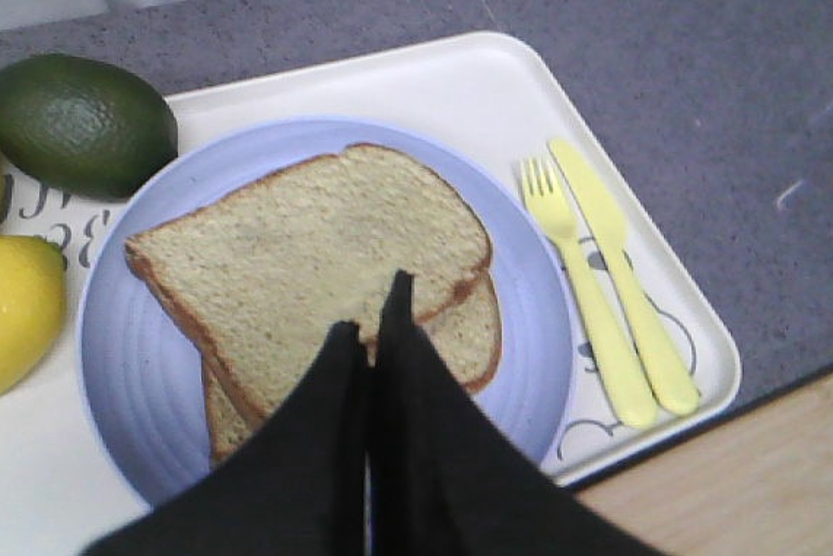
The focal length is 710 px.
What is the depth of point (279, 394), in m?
0.262
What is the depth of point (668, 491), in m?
0.325
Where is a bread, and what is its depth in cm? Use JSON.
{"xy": [298, 253], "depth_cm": 30.4}
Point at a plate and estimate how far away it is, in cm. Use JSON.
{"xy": [139, 369], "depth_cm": 31.2}
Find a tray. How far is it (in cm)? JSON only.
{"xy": [19, 482], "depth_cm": 29.5}
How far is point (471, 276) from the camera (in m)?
0.307
